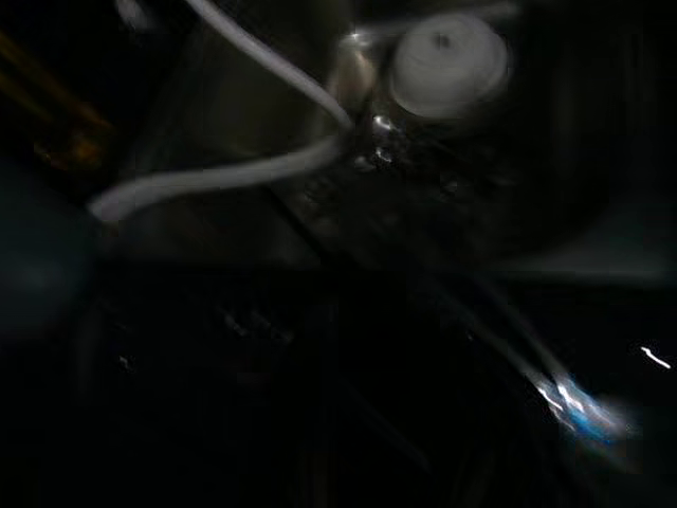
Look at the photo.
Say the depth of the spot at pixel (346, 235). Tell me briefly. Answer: About 20.1 in from the camera.
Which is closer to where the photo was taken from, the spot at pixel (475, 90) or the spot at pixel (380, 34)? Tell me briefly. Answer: The spot at pixel (475, 90) is nearer the lens.
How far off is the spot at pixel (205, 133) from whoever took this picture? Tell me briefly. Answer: Around 16.3 in.
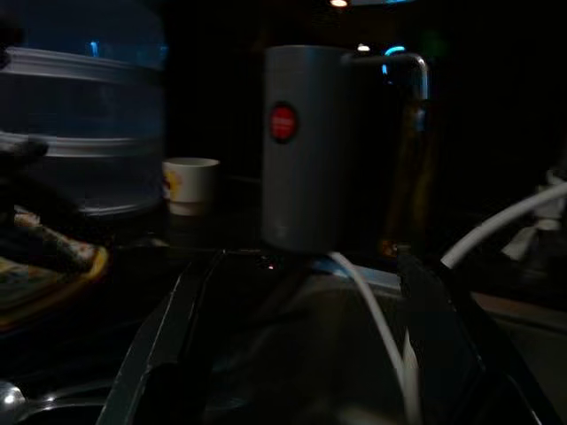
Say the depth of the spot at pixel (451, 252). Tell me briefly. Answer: About 12.0 in from the camera.
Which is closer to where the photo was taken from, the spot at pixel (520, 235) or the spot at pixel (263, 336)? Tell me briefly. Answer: The spot at pixel (263, 336) is nearer the lens.
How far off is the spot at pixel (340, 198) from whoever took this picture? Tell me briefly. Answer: Around 17.4 in.
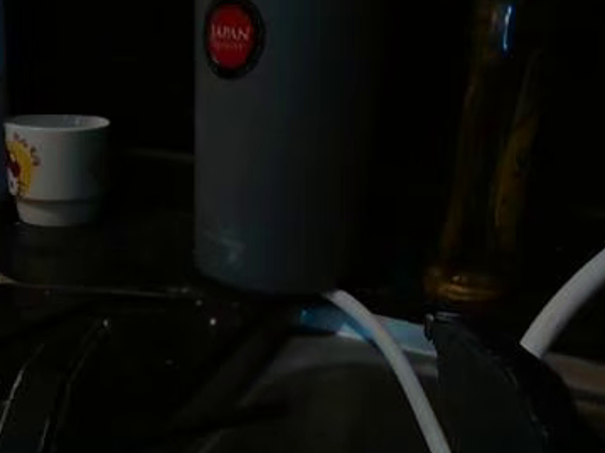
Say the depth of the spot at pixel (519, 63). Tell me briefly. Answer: About 16.3 in from the camera.
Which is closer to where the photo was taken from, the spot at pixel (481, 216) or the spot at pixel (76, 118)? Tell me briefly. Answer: The spot at pixel (481, 216) is nearer the lens.
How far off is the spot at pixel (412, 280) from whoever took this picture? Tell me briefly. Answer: Around 19.0 in.
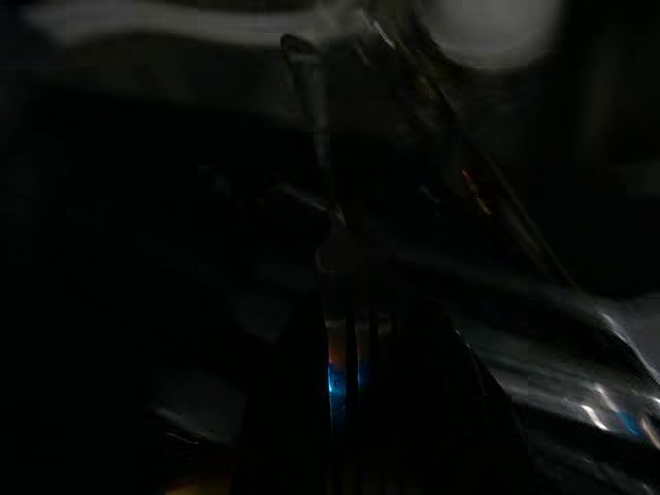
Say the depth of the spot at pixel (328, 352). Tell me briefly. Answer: About 3.2 in from the camera.
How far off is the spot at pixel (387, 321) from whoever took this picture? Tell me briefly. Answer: Around 3.4 in.
